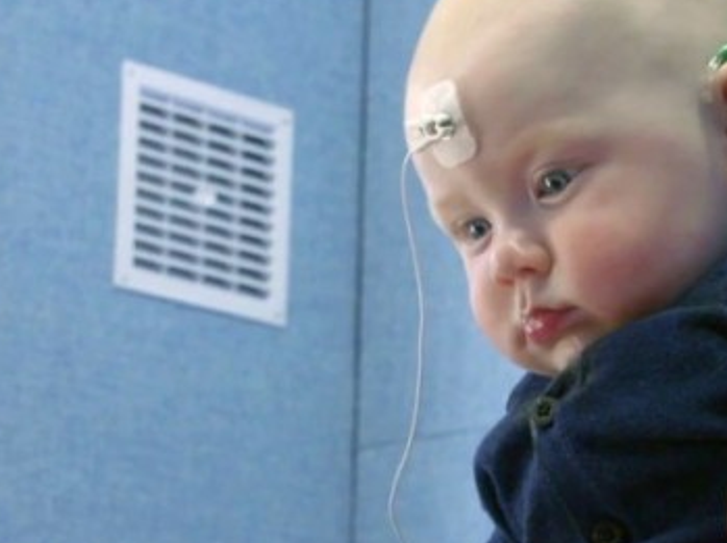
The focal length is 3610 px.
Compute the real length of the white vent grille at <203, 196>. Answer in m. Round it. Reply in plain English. 0.2 m.
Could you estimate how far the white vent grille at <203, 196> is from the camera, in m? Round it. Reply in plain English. 2.8 m or so.
